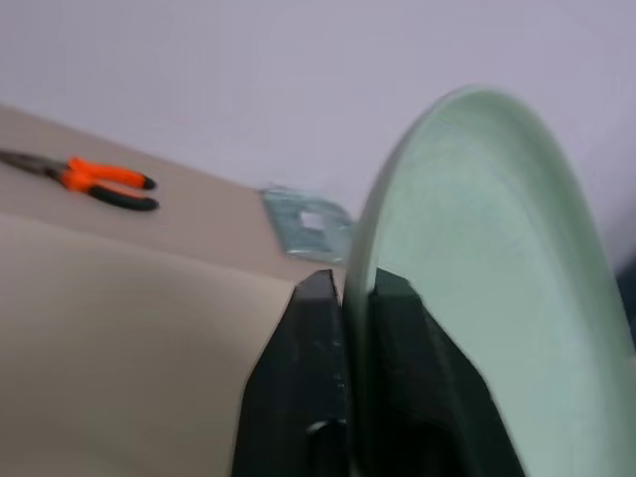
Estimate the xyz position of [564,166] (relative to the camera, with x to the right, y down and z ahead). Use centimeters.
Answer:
(10.7, -3.1, 19.8)

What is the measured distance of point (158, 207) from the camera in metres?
0.49

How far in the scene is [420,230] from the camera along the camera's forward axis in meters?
0.14

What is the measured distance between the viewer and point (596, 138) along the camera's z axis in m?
0.83

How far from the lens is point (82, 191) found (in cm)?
44.2

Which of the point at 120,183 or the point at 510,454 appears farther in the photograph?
the point at 120,183

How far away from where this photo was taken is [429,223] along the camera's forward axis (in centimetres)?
14.5

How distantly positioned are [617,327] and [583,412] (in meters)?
0.04

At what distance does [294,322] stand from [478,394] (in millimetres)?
29

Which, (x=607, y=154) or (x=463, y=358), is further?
(x=607, y=154)

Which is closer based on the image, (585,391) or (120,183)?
(585,391)

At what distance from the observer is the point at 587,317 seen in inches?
8.56

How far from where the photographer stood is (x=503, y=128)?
0.17 m

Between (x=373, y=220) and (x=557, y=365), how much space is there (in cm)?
16.1

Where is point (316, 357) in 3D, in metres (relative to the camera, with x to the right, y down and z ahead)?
(0.000, 0.017, 0.065)

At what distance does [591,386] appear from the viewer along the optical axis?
0.21 meters

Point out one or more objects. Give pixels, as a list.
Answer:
- small clear bag (305, 221)

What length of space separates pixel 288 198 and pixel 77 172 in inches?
11.22
